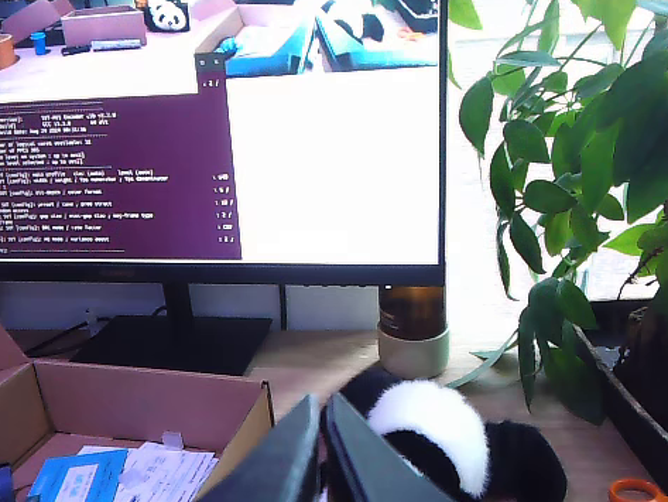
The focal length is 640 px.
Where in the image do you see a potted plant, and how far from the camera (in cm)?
[641, 178], 41.3 cm

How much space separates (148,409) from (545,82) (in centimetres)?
39.8

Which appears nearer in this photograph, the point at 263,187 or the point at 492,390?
the point at 263,187

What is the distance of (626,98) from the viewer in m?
0.418

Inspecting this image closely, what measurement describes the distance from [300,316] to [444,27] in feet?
1.100

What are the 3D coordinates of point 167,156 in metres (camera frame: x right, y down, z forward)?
(-0.131, -0.075, 0.505)

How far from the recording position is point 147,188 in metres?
0.516

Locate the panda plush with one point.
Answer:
(449, 446)

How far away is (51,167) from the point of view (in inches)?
20.66

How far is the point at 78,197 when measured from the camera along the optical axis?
0.529m

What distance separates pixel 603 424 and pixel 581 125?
0.225m

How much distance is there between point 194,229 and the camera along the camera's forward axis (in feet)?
1.705

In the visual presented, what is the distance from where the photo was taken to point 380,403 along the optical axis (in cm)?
43.9

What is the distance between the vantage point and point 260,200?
502 millimetres

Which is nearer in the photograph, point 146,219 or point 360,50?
point 360,50

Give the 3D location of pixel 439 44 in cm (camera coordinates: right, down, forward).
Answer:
(7.4, -14.5, 46.1)

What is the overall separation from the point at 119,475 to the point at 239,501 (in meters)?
0.422

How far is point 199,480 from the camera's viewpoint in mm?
453

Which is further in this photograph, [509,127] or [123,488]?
[509,127]
